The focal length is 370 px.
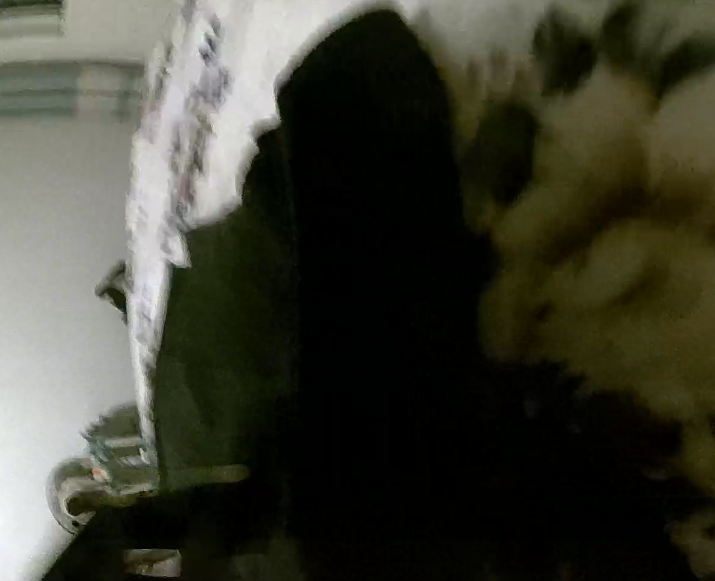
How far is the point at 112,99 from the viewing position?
1437mm

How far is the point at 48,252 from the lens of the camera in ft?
4.641

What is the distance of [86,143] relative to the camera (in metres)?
1.514

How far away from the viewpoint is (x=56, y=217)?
56.66 inches

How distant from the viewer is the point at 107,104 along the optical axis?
4.797 ft

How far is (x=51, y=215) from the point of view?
4.647 feet

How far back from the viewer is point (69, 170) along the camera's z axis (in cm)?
146.2

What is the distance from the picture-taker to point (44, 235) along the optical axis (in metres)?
1.399

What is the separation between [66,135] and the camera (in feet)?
4.682
